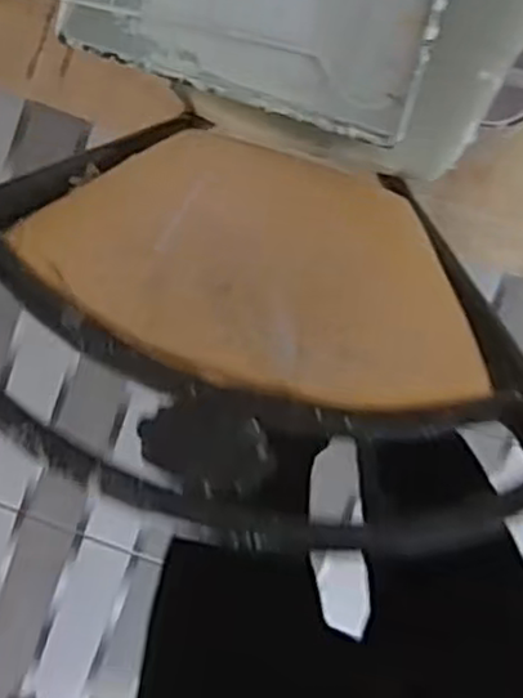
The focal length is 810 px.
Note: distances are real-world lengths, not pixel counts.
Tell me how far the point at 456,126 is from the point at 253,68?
208 mm

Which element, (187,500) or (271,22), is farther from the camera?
(271,22)

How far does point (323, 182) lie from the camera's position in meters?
0.676

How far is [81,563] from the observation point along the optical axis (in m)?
1.539

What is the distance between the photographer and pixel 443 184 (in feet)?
4.223

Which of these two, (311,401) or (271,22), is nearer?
(311,401)

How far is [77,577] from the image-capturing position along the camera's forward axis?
5.077ft

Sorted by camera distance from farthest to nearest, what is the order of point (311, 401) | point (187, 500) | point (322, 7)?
point (322, 7) > point (311, 401) > point (187, 500)

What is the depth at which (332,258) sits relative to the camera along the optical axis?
1.885 feet

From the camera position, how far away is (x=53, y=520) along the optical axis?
5.013 ft

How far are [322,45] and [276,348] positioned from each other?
38.7cm

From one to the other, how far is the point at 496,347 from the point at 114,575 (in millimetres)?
1133

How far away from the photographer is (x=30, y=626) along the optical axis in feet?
5.215

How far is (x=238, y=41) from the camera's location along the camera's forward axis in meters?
0.744

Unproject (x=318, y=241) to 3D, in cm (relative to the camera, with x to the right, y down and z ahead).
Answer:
(4.2, -7.9, 59.3)

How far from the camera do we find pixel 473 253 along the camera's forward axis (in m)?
1.317

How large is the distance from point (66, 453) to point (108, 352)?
0.277 ft

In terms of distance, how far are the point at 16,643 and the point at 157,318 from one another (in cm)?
130.7

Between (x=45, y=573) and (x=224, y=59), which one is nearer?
(x=224, y=59)

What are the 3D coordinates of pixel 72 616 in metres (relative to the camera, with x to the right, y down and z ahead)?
(-0.329, 0.450, 1.575)

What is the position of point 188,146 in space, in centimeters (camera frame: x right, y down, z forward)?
(-6.0, -16.8, 65.9)

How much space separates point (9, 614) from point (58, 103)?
0.907 metres

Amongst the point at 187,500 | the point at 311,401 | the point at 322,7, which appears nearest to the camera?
the point at 187,500
